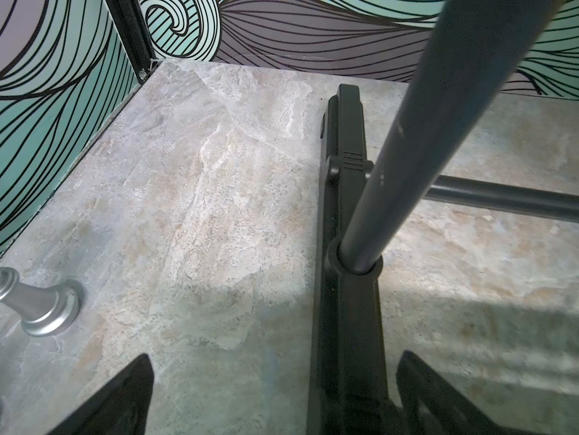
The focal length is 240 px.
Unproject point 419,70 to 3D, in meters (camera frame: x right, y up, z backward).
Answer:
(0.037, 0.039, -0.073)

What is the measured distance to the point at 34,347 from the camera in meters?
0.143

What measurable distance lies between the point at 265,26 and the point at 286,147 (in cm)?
20.4

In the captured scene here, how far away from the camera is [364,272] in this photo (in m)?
0.145

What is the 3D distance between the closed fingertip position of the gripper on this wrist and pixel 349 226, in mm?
71

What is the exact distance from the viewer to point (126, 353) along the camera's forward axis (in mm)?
146

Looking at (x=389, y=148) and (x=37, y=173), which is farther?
(x=37, y=173)

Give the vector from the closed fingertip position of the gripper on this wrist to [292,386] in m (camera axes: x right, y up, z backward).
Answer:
(0.007, -0.042, -0.049)

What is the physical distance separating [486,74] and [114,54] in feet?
1.440

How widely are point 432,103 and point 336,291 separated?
0.334ft

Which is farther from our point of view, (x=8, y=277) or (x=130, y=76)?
(x=130, y=76)

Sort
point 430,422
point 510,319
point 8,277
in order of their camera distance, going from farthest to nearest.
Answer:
point 510,319
point 8,277
point 430,422

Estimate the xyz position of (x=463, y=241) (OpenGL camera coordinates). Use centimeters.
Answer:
(14.2, -1.9, -20.9)

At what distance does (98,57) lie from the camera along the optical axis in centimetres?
30.8

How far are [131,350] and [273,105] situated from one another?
0.269m

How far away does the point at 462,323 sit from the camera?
17.3 cm

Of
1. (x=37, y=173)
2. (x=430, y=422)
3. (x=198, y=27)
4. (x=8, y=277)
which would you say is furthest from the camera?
(x=198, y=27)

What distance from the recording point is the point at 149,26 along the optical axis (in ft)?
1.155

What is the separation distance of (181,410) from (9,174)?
0.267 m

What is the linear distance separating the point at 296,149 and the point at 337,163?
0.073 metres

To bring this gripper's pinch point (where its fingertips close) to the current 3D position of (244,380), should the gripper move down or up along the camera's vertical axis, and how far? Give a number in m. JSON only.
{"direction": "down", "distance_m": 0.039}

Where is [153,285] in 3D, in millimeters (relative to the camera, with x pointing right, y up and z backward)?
(-99, -46, -170)

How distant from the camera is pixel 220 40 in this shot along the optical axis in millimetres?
361

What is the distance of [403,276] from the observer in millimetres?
188

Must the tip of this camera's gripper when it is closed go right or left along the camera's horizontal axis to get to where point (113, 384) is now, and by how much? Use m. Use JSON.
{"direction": "left", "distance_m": 0.049}

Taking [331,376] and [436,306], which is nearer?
[331,376]

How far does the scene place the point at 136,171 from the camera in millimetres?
228
